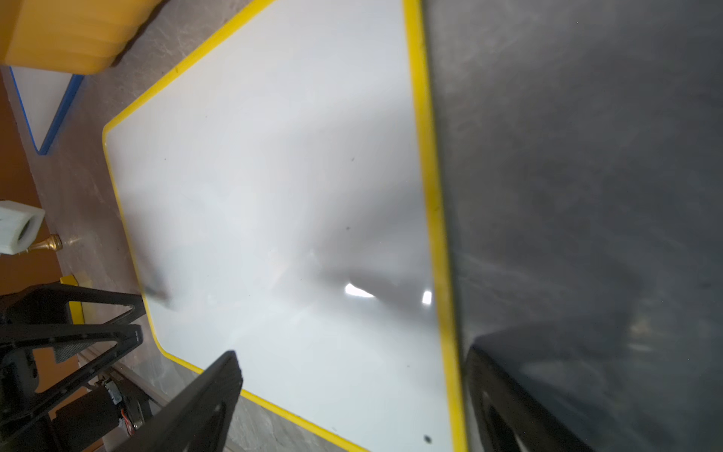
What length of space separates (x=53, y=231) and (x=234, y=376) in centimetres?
60.8

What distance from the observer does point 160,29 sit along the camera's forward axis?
0.161m

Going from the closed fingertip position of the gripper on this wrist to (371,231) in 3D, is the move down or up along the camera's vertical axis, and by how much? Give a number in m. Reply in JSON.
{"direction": "up", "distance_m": 0.047}

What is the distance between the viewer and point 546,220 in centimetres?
7.7

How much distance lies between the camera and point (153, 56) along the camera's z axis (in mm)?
172

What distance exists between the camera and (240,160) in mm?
144

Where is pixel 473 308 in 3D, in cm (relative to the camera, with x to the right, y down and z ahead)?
(4.4, 3.0, 9.3)

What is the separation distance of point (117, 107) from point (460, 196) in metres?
0.284

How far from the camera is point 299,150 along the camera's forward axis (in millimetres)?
120

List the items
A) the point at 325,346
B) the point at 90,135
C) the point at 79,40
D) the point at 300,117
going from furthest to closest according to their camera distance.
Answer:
the point at 90,135, the point at 79,40, the point at 325,346, the point at 300,117

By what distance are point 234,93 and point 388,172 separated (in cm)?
9.8

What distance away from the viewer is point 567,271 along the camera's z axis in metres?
0.076

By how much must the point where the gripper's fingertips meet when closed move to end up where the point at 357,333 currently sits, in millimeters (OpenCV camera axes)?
(1, 1, 29)

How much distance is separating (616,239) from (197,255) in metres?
0.227

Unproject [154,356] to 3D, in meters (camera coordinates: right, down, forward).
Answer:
(-0.230, 0.146, 0.292)

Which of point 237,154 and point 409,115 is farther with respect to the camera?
point 237,154

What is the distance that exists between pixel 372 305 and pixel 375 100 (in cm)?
8.1

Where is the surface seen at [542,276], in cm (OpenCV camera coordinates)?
(5.9, 1.6, 8.0)

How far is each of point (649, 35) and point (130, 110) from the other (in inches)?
11.51

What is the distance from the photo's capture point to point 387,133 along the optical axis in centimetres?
9.7

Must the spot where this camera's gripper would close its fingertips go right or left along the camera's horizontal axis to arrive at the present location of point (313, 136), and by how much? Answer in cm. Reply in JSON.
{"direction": "left", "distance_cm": 1.9}

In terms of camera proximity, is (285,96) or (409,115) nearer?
(409,115)

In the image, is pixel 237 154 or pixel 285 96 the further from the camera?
pixel 237 154

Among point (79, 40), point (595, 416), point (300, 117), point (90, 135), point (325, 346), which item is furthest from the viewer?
point (90, 135)

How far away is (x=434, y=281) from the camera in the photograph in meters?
0.099

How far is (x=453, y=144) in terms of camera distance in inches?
3.38

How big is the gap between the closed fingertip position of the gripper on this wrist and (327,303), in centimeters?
4.1
